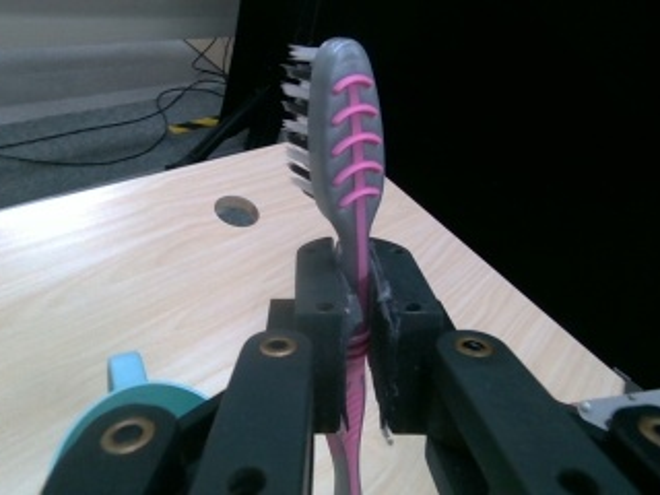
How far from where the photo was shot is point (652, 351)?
2.641 feet

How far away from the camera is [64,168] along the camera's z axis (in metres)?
1.30

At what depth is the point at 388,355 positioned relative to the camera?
0.08 meters

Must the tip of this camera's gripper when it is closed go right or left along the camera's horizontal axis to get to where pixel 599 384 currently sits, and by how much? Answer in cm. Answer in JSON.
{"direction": "right", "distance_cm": 29.8}

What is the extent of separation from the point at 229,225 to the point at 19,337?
0.709 feet

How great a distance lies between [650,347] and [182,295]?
0.82 m

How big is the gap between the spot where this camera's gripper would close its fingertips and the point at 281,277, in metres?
0.34

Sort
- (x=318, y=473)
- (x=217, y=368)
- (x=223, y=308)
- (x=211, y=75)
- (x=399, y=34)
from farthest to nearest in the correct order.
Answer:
(x=211, y=75) > (x=399, y=34) > (x=223, y=308) > (x=217, y=368) > (x=318, y=473)

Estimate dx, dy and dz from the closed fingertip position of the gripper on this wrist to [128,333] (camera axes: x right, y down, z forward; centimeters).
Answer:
(-16.3, 6.0, 23.1)

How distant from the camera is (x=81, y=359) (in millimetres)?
317

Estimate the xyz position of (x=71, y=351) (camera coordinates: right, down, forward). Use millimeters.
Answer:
(-190, 77, 318)

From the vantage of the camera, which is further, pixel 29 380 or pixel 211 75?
pixel 211 75

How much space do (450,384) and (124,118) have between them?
68.15 inches

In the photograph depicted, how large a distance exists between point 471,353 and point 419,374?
0.040 feet

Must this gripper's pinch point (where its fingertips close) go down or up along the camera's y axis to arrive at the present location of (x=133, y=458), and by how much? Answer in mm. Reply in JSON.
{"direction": "down", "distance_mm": 17}

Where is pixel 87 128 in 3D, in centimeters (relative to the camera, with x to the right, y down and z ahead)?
(-80.8, -39.6, 144.6)

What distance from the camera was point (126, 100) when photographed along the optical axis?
1634mm

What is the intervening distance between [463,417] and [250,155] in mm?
536

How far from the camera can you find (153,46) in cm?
192.6

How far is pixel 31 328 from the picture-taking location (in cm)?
31.8

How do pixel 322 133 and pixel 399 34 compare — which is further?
pixel 399 34

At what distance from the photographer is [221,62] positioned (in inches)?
80.34

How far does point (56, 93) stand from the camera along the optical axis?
148.9 centimetres

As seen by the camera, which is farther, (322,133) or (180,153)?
(180,153)

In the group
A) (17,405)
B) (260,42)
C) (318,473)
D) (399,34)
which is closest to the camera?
(17,405)

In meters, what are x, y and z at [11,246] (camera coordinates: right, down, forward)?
(-0.264, -0.001, 0.356)

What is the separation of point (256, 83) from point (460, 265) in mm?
1105
